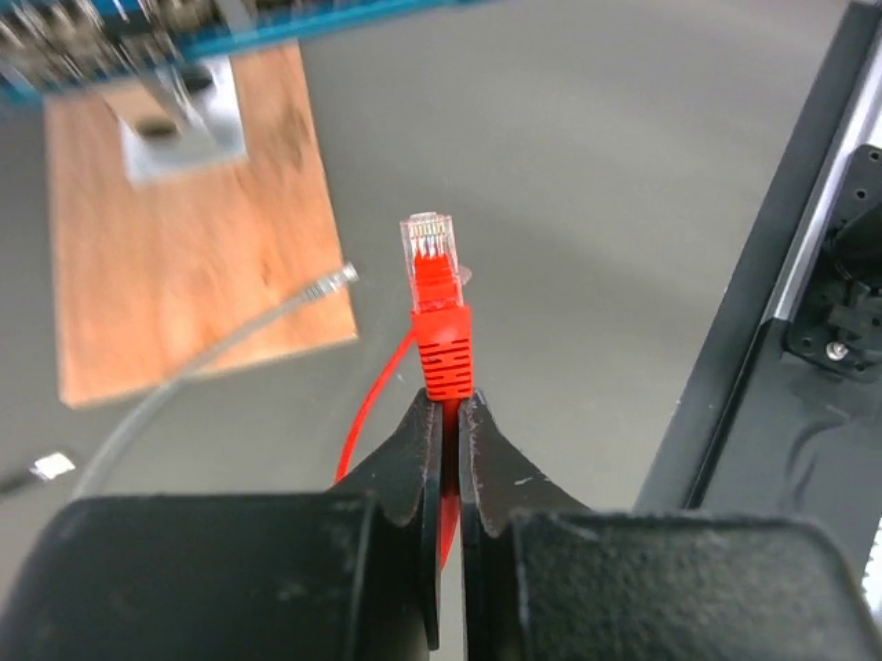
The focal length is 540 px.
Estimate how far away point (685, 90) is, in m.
0.471
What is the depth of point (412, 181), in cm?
45.0
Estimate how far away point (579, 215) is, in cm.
44.1
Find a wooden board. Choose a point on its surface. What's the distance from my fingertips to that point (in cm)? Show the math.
Where the fingertips would meet: at (451, 400), depth ≈ 14.9 cm
Wooden board: at (167, 262), depth ≈ 42.2 cm
Ahead = object depth - fingertip depth = 42.2 - 14.9 = 27.3 cm
Right of the fingertips ≈ -22.2 cm
Down from the fingertips ≈ -7.4 cm
Straight-line distance = sqrt(ahead^2 + right^2 + down^2) = sqrt(27.3^2 + (-22.2)^2 + (-7.4)^2) = 36.0 cm
